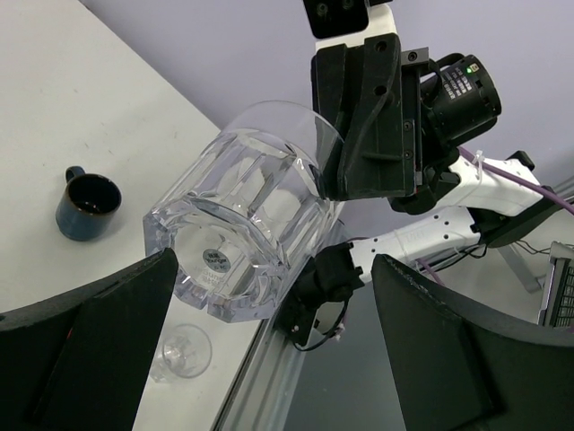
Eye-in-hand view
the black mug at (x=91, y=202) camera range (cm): 47.9
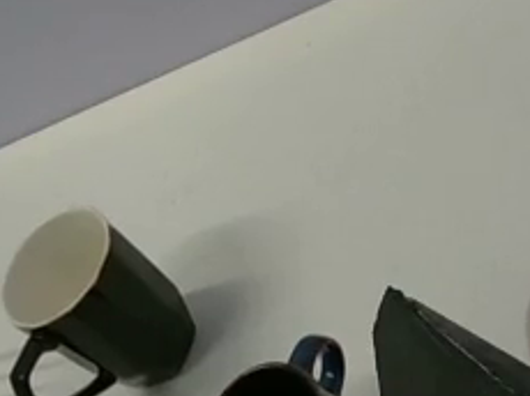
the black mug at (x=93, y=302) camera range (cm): 51.1
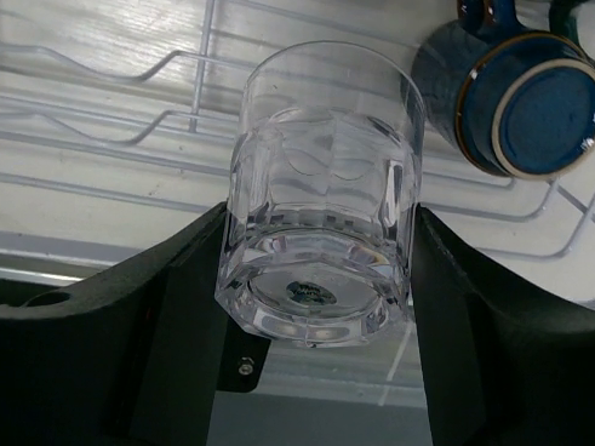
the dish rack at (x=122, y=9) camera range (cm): 24.3
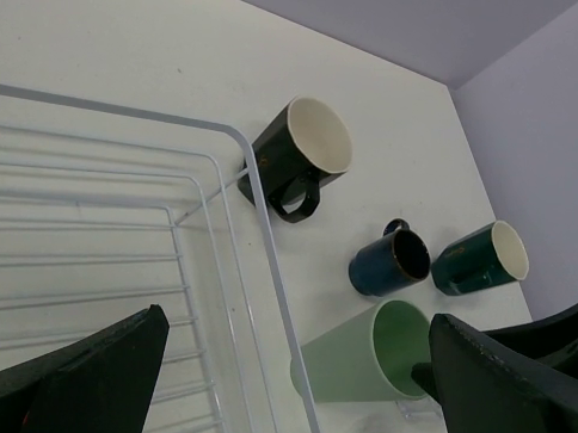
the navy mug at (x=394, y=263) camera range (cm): 50.3
